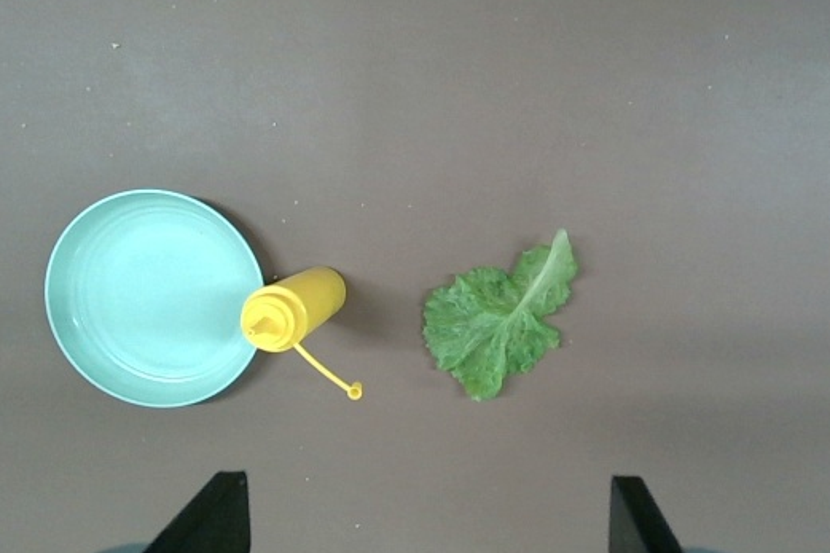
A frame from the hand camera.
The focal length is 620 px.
How far in front of the end effector tip, along its axis, is the yellow squeeze bottle (mm)? Roughly is fine. Leave out the unit.
261
Left or right: where is the yellow squeeze bottle relative to the jaws?
left
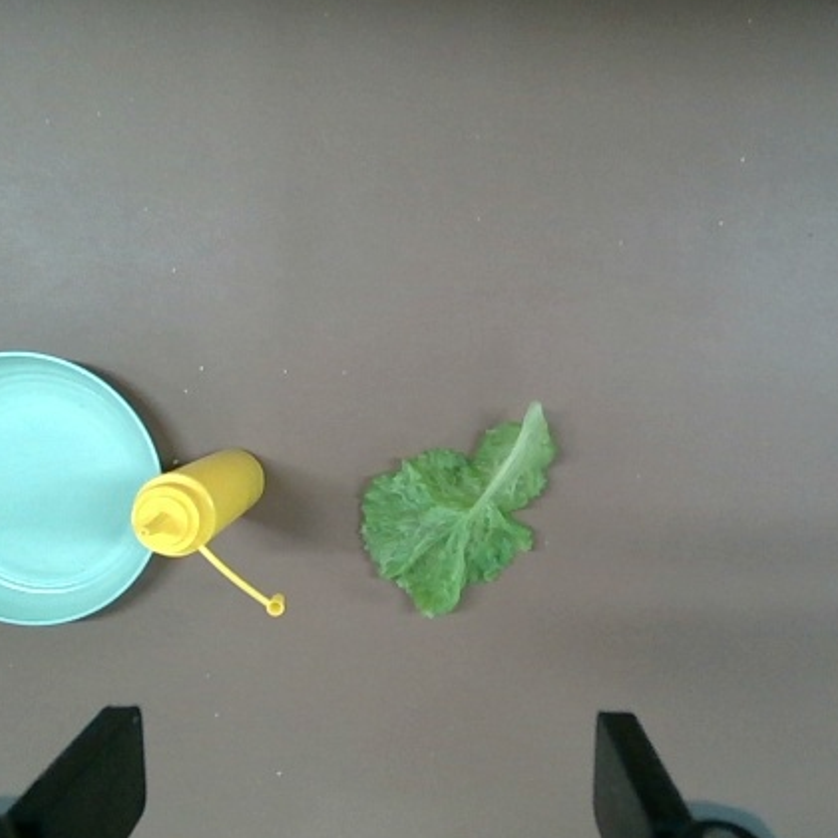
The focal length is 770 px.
How far in front of the end effector tip, along its axis, is the yellow squeeze bottle (mm)? Roughly is fine. Leave out the unit.
261
Left or right: where is the yellow squeeze bottle relative to the jaws?
left
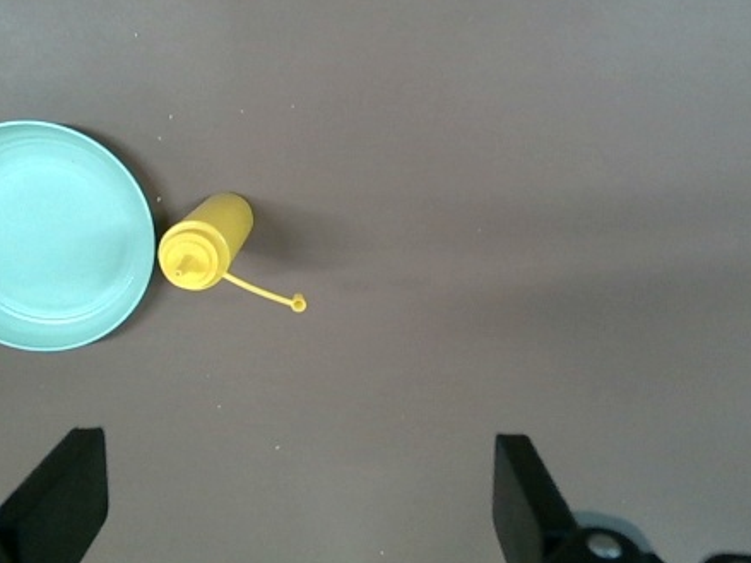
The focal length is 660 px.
How far in front of the end effector tip, along its axis, is the yellow squeeze bottle (mm)? Roughly is fine. Leave out the unit.
267
Left or right: where is the yellow squeeze bottle relative to the jaws?
left
